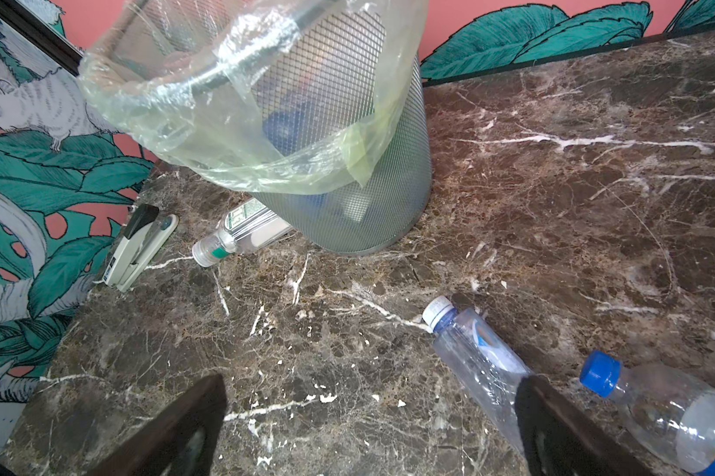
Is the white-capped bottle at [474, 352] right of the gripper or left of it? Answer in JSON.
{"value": "right"}
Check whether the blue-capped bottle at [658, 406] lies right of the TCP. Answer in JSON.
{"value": true}
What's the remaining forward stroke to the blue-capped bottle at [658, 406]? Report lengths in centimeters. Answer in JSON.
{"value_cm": 7}
